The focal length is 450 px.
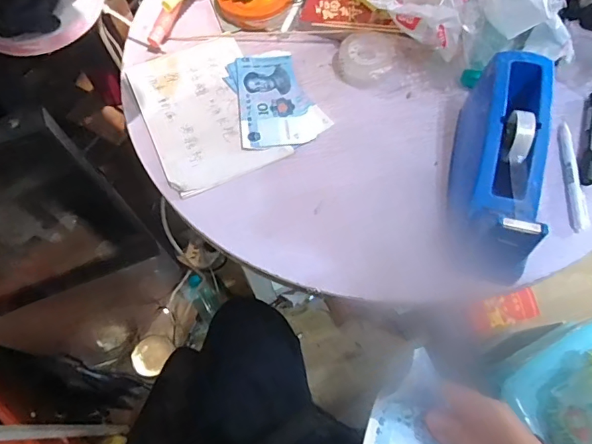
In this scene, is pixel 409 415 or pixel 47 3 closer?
pixel 409 415

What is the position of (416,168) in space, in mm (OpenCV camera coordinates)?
(135, -61, 498)

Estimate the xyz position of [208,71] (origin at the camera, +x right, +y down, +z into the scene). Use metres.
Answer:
(-0.109, -0.189, 0.558)

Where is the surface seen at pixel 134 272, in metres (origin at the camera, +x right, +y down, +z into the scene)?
(-0.390, 0.121, 1.092)

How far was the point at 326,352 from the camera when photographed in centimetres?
112.8

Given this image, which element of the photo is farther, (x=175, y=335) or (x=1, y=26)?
(x=175, y=335)

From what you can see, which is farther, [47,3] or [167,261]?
[167,261]

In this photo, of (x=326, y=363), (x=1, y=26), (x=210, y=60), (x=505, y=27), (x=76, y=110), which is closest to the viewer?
(x=505, y=27)

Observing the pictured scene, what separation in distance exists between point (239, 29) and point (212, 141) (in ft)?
0.578

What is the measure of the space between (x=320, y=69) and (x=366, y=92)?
0.070 meters

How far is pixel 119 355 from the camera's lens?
3.489 feet

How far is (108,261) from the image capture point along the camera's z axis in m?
1.058

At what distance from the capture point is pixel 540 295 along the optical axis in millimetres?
1283

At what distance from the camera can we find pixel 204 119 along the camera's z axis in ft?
1.734

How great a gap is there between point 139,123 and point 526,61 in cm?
42.6

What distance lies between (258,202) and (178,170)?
0.104 meters

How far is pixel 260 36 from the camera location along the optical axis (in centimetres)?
58.4

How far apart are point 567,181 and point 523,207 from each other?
11.6cm

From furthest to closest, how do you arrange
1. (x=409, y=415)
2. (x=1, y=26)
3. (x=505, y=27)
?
(x=1, y=26) → (x=505, y=27) → (x=409, y=415)

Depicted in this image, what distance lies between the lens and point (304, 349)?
112.1 centimetres

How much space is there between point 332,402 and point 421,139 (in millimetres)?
788

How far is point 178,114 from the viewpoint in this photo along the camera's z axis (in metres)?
0.533

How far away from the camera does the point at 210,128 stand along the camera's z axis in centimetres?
52.3
